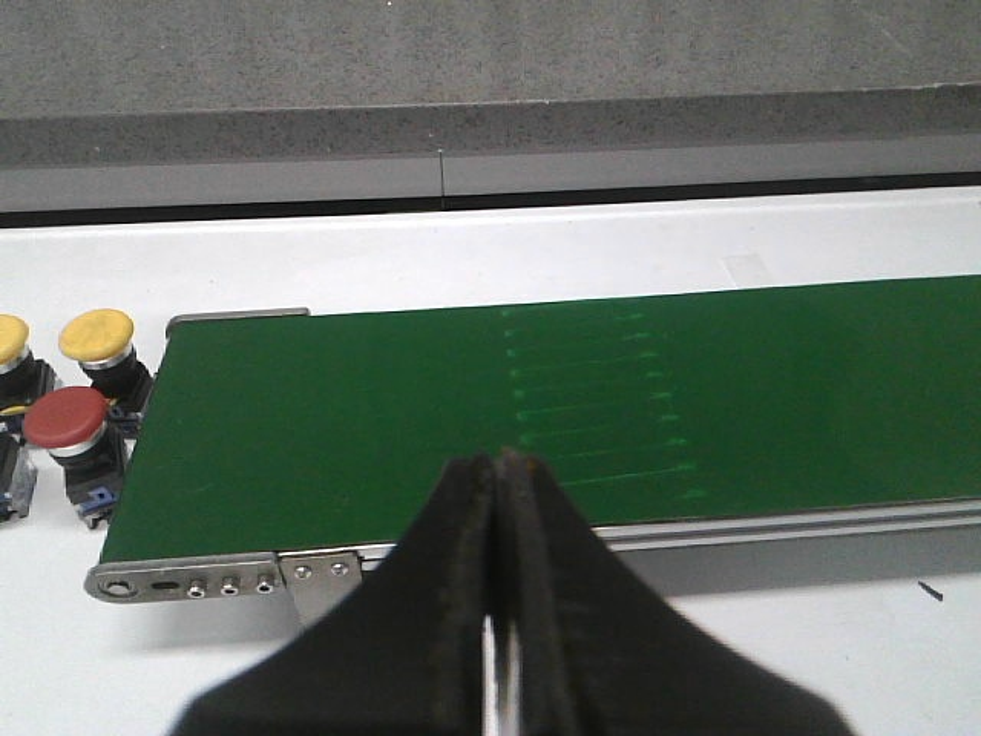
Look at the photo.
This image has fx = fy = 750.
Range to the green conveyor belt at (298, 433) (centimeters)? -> 37.0
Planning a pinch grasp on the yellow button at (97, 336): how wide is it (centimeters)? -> 3.7
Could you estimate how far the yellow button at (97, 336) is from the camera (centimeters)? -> 40.9
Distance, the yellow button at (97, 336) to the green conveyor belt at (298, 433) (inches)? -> 5.2
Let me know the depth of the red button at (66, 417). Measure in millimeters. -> 368
